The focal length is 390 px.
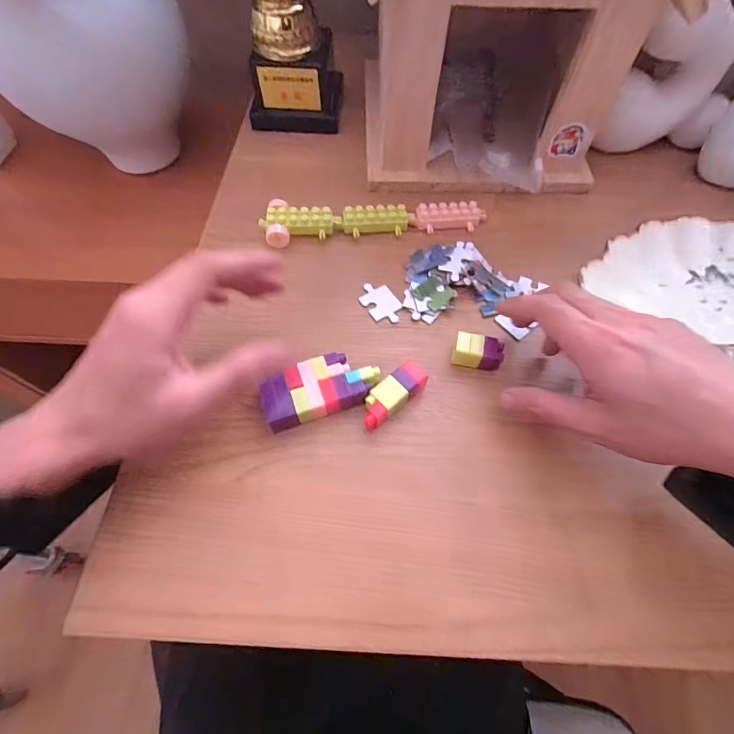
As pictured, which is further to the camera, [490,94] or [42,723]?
[42,723]

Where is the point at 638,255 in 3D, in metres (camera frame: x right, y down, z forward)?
(0.236, -0.096, 0.335)

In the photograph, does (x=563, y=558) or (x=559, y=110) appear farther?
(x=559, y=110)

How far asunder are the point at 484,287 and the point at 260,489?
0.780ft

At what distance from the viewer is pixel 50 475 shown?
199mm

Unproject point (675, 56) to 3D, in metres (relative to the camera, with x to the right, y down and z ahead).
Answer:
(0.285, -0.285, 0.362)

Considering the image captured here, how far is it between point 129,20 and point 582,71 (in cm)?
46.1

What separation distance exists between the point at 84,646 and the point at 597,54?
1.329 meters

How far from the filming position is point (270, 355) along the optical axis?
0.225m

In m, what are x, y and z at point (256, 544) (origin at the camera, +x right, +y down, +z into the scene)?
(-0.071, 0.115, 0.248)

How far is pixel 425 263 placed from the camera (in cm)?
34.5

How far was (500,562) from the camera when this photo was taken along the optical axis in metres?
0.241

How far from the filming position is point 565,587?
0.772 feet

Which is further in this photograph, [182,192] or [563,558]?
[182,192]

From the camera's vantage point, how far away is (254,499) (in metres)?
0.257

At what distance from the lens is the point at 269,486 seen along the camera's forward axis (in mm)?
260

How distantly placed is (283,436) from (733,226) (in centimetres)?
43.4

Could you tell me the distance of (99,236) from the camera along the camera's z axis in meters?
0.576

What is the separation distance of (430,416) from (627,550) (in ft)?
0.512

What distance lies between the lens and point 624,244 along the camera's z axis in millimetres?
334

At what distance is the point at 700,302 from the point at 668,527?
0.649 ft

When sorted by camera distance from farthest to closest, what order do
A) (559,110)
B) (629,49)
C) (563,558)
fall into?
1. (559,110)
2. (629,49)
3. (563,558)

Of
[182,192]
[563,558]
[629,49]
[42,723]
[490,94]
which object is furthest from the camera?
[42,723]
